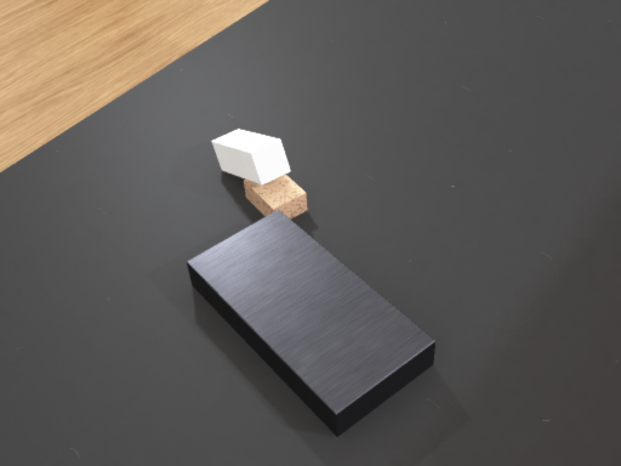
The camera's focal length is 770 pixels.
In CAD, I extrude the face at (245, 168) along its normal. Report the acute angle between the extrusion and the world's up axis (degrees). 90
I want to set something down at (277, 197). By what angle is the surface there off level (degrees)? 0
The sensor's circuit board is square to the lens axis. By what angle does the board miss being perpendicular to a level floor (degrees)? 44
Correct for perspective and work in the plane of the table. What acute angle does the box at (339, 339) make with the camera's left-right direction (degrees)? 51
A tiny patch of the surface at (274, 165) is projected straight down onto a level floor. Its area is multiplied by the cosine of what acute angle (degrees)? 66
